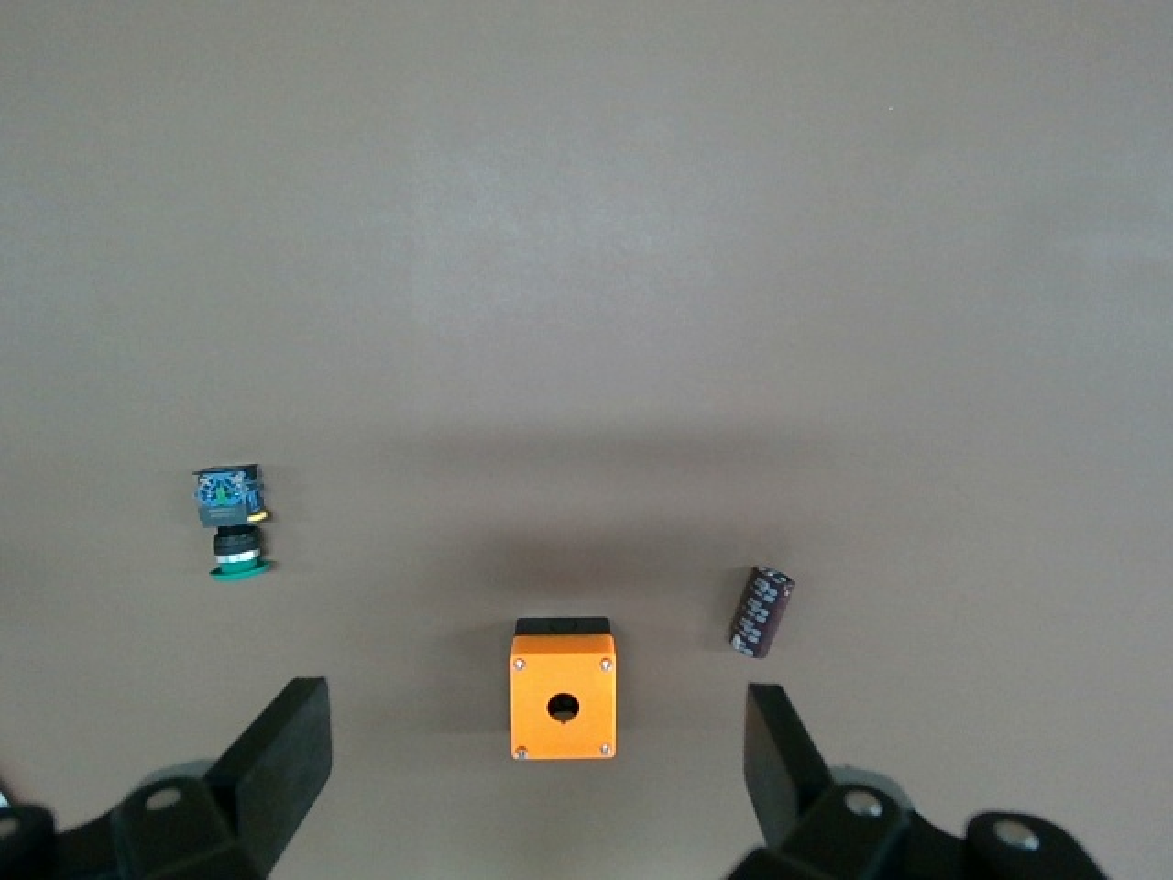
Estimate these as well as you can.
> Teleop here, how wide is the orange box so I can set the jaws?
The real-world width of the orange box is close to 7.2cm.
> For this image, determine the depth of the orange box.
The camera is separated from the orange box by 48.1cm.
